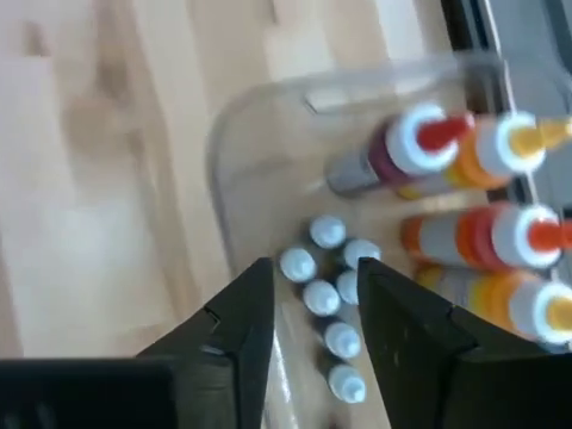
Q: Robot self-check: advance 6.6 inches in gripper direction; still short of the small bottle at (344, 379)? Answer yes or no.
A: no
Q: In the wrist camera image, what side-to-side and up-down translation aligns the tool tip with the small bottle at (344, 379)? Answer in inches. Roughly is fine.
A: right 1 inch; down 5 inches
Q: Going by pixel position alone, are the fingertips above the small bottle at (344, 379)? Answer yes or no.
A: yes
